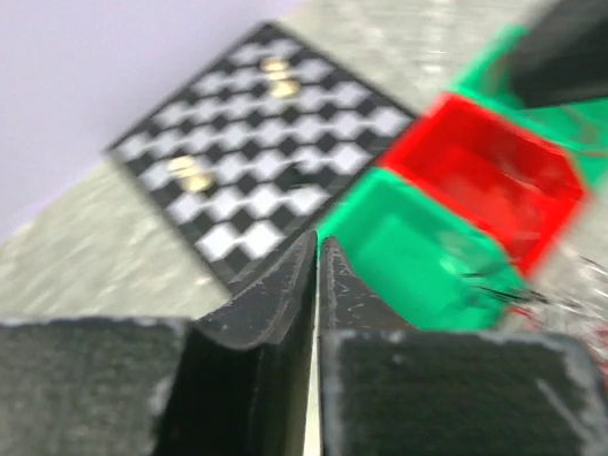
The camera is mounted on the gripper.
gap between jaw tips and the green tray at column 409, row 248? Roughly 367 millimeters.
